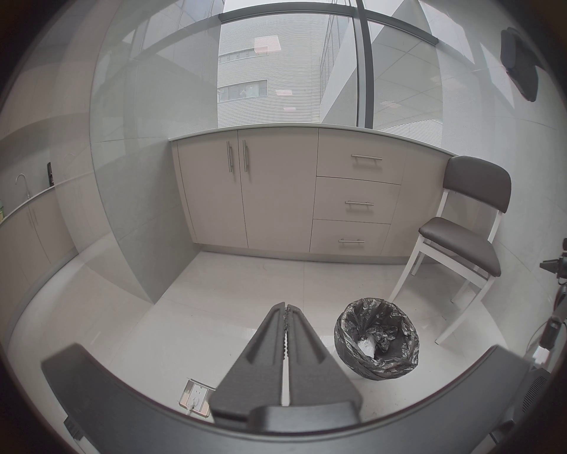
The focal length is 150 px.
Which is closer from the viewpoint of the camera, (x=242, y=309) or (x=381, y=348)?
(x=381, y=348)

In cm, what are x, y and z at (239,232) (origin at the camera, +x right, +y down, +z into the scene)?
(-26.4, 3.1, 89.4)

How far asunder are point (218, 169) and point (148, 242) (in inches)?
20.52

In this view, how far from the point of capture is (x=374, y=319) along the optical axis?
0.42 m

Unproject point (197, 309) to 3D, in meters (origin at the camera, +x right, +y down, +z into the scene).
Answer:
(-0.427, 0.408, 0.642)

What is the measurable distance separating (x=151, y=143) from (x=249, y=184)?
0.56 meters

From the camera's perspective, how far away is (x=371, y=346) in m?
0.36

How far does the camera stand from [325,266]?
95.4 centimetres

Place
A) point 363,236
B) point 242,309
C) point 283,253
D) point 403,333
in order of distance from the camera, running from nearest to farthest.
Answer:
point 403,333 → point 242,309 → point 363,236 → point 283,253

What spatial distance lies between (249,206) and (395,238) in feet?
2.86

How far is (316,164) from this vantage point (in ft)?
2.18

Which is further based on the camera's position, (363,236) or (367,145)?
(363,236)

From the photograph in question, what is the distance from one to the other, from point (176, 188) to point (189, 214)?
18.1 centimetres

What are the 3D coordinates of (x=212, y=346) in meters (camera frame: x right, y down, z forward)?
(-0.287, 0.487, 0.487)

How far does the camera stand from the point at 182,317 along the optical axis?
1.931ft

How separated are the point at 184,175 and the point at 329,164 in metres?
0.79

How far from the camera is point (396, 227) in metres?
0.75

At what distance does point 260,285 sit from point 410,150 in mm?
1057

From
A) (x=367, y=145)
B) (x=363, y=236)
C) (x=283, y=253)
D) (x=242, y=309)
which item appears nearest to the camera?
(x=367, y=145)

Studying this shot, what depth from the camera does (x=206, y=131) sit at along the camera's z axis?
2.084 ft

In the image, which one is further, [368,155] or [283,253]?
[283,253]

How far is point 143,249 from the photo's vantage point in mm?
574

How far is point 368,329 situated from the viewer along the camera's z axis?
40.6 cm
